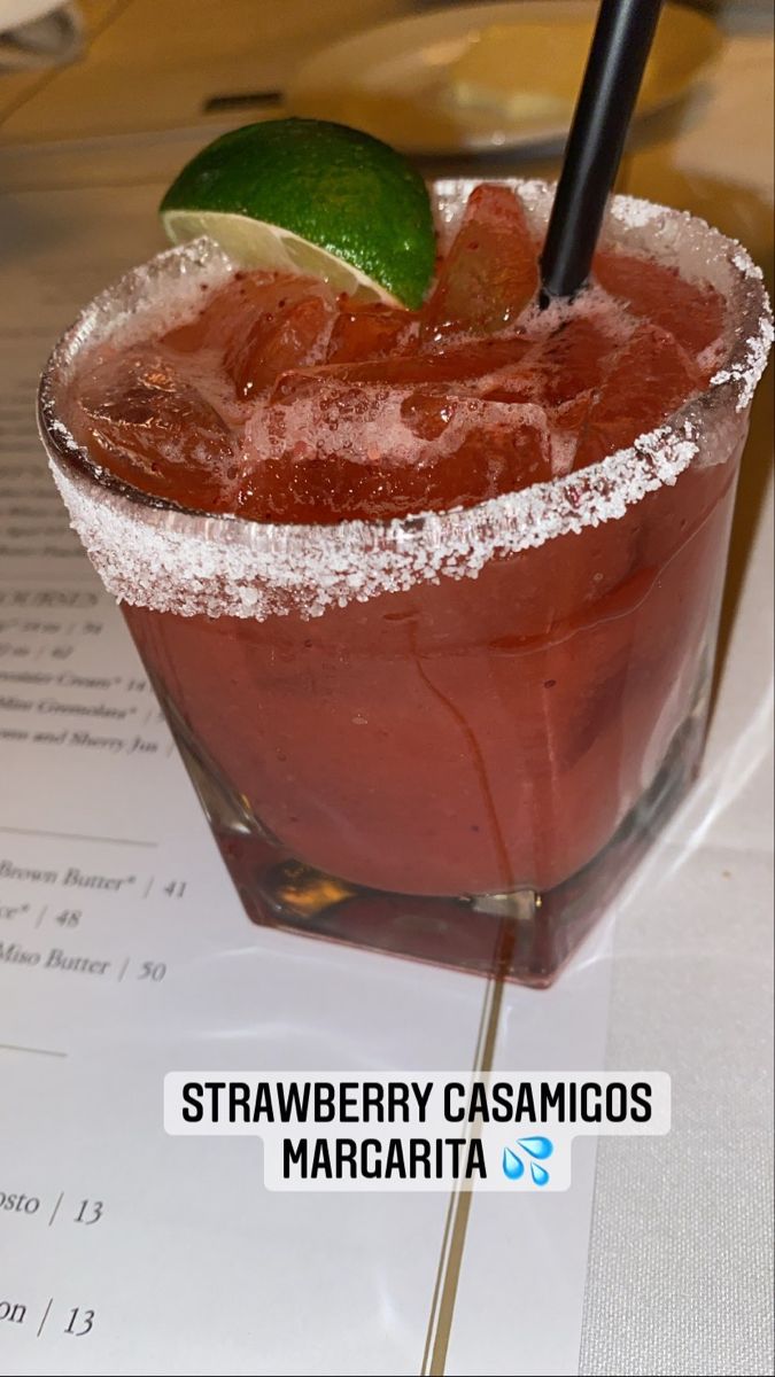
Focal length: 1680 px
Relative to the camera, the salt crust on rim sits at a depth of 0.19 meters.
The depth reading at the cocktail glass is 0.20 meters.
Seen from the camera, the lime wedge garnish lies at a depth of 0.23 meters.
